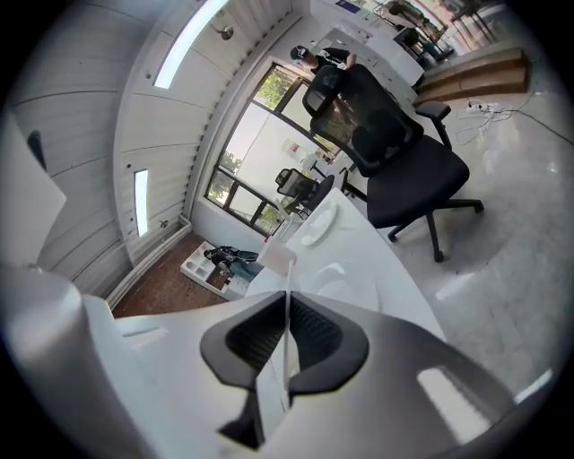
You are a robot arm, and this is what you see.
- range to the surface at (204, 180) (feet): 9.4
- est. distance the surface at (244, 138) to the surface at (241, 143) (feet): 0.4
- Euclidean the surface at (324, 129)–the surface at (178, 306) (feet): 12.1
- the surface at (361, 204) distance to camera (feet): 5.3
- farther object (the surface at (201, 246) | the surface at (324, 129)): surface at (201, 246)
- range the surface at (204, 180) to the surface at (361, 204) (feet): 11.0
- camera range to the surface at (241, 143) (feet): 8.7
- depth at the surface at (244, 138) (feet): 8.4
